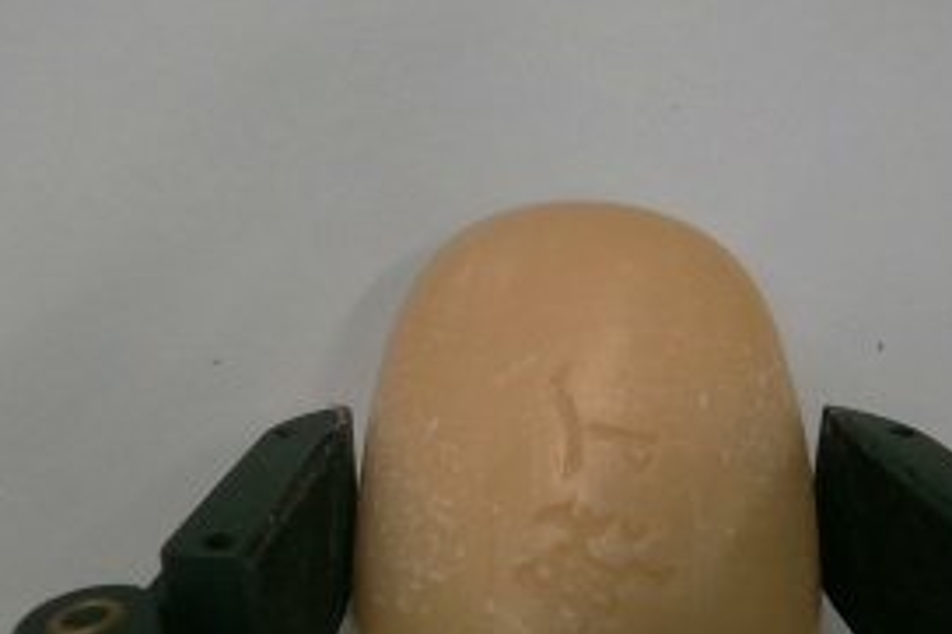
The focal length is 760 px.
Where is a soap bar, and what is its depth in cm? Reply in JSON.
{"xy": [586, 590], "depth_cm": 7.3}
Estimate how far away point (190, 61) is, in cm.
14.0
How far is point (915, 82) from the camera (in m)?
0.141
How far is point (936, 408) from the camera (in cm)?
12.1
